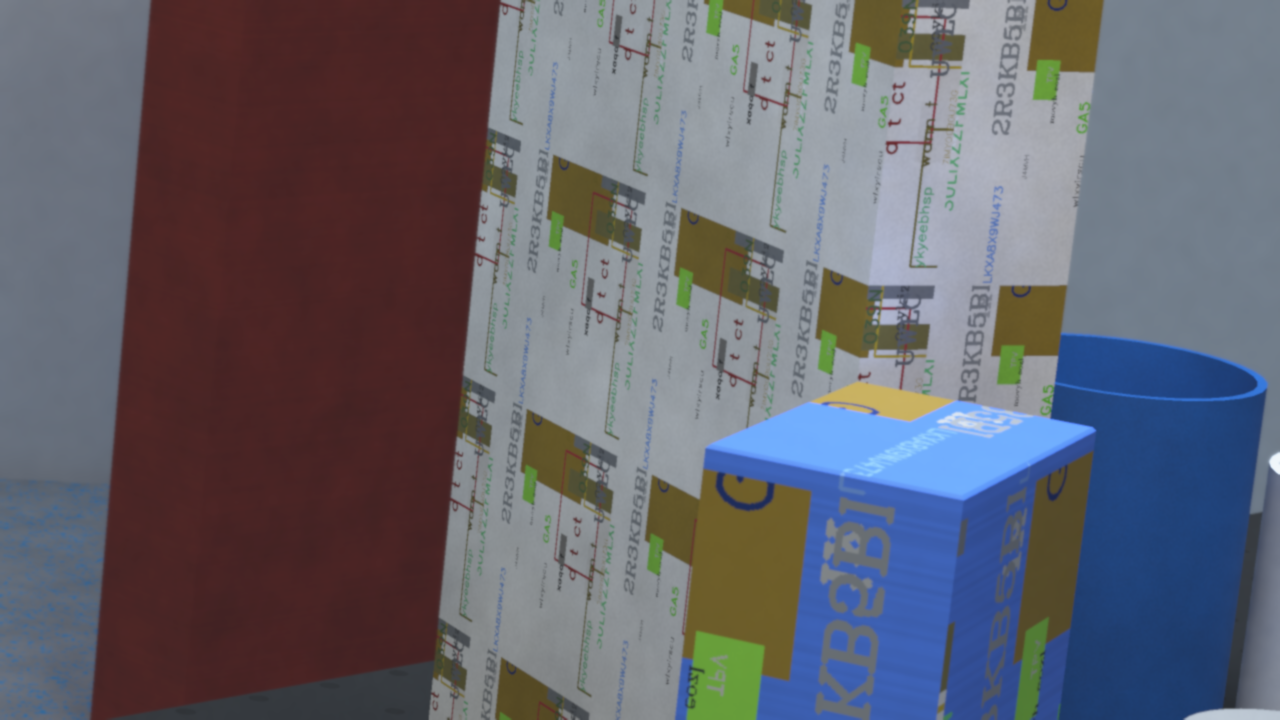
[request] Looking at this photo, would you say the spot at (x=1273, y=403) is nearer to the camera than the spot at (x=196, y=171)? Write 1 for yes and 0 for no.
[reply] 0
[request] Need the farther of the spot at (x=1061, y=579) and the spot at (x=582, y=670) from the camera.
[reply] The spot at (x=582, y=670)
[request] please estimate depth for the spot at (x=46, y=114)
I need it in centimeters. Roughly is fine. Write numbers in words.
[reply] Four hundred forty-five centimetres
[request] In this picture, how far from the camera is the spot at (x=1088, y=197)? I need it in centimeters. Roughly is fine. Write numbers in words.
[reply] Four hundred sixty-seven centimetres
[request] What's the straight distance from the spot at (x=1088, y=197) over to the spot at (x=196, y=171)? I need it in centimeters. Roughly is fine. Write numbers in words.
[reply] One hundred forty centimetres
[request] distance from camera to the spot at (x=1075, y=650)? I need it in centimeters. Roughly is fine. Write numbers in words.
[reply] One hundred thirty-five centimetres
